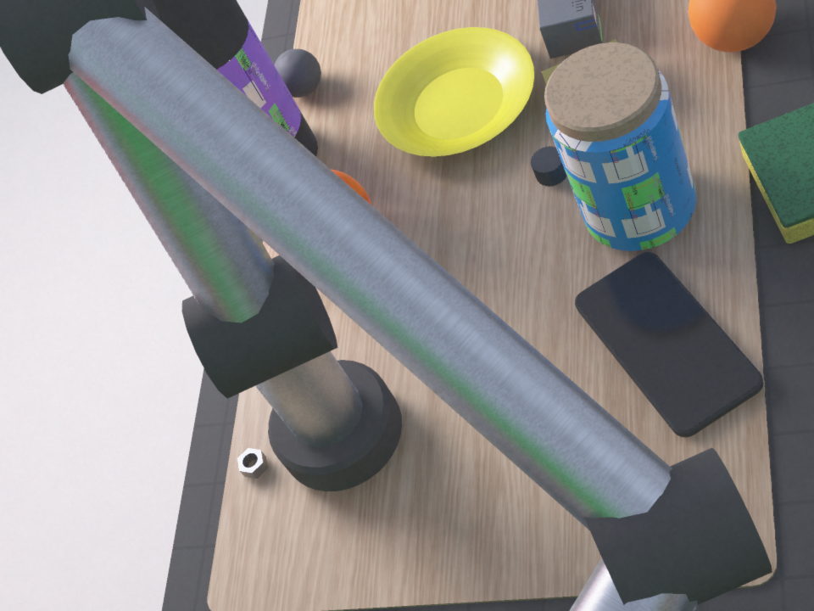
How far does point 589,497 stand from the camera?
77.5 centimetres

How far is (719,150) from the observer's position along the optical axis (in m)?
1.127

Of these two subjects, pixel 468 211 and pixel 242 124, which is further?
pixel 468 211

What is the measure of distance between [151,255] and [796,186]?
1397mm

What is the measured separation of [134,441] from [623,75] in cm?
125.4

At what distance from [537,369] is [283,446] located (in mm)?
325

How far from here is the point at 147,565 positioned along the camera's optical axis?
1959 millimetres

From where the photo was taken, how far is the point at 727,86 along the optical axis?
115.9cm

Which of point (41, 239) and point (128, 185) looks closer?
point (128, 185)

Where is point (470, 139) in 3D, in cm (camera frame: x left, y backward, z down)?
(-5.2, -120.2, -13.6)

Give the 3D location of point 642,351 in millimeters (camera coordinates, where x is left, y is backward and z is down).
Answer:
(-167, -1040, 33)

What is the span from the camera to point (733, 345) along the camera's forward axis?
3.344 ft

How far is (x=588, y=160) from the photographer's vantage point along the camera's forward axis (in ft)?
3.324

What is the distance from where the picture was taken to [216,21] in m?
1.110

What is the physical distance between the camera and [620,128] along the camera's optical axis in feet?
3.238

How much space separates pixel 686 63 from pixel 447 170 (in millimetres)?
212

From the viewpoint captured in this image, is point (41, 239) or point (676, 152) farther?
point (41, 239)
